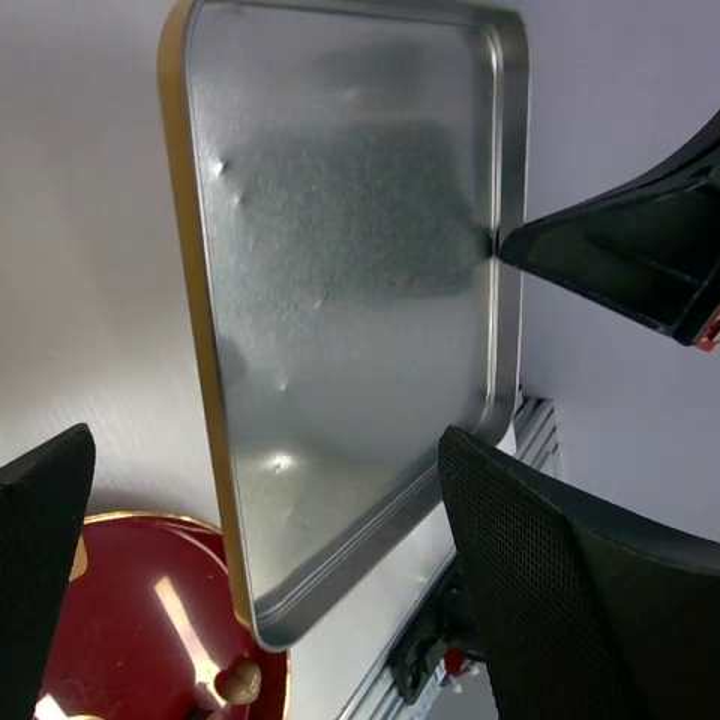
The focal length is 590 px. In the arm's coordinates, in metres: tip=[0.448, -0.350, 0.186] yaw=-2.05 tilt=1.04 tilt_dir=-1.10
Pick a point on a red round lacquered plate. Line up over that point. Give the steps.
Red round lacquered plate: pixel (150, 641)
Spot straight below the gripper: (225, 426)
Error right in the image ≈ 0.074 m (measured parallel to the ground, though from here the point appears left of the landing spot)
Error up in the image ≈ -0.158 m
Image right, in the arm's axes = (cos(yaw), sin(yaw)) = (cos(-2.05), sin(-2.05)) = (-0.461, -0.887)
Image up, in the arm's axes = (-sin(yaw), cos(yaw)) = (0.887, -0.461)
Move = error right × image right + error up × image up = 0.074 × (-0.461, -0.887) + (-0.158) × (0.887, -0.461) = (-0.174, 0.007) m
New position = tip + move = (0.448, -0.350) + (-0.174, 0.007) = (0.274, -0.343) m
Length of the move = √((-0.174)² + 0.007²) = 0.174 m
Already lined up (within 0.02 m)? 0.174 ≥ 0.02, so no
